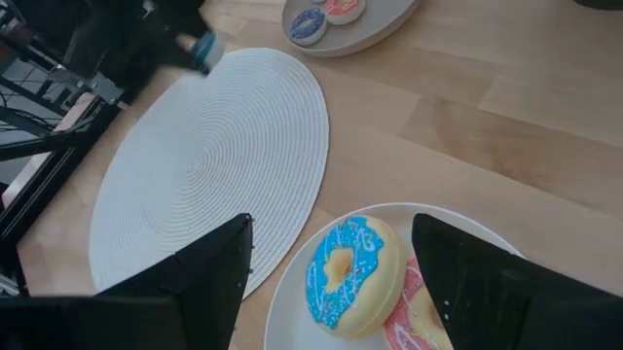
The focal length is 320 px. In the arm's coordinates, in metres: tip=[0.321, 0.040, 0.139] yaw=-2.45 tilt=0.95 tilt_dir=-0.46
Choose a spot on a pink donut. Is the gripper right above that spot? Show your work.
Pink donut: at (414, 316)
Going straight down, the gripper lands at: (419, 278)
Gap right in the picture ≈ -0.007 m
Gap up in the picture ≈ -0.023 m
Picture right, in the arm's axes = (cos(yaw), sin(yaw)) = (cos(-2.45), sin(-2.45)) = (-0.770, -0.638)
Picture up, in the arm's axes = (-sin(yaw), cos(yaw)) = (0.638, -0.770)
Move = gap right × picture right + gap up × picture up = -0.007 × (-0.770, -0.638) + (-0.023) × (0.638, -0.770) = (-0.009, 0.022) m
Target = tip + move = (0.321, 0.040) + (-0.009, 0.022) = (0.312, 0.062) m
Distance to move = √((-0.009)² + 0.022²) = 0.024 m
Lined up (within 0.02 m)? 0.024 ≥ 0.02, so no
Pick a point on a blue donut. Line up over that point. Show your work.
Blue donut: at (346, 272)
Going straight down, the gripper lands at: (419, 278)
Gap right in the picture ≈ -0.047 m
Gap up in the picture ≈ 0.006 m
Picture right, in the arm's axes = (cos(yaw), sin(yaw)) = (cos(-2.45), sin(-2.45)) = (-0.770, -0.638)
Picture up, in the arm's axes = (-sin(yaw), cos(yaw)) = (0.638, -0.770)
Move = gap right × picture right + gap up × picture up = -0.047 × (-0.770, -0.638) + 0.006 × (0.638, -0.770) = (0.040, 0.025) m
Target = tip + move = (0.321, 0.040) + (0.040, 0.025) = (0.361, 0.065) m
Distance to move = √(0.040² + 0.025²) = 0.047 m
Lined up before the move (within 0.02 m)? 0.047 ≥ 0.02, so no
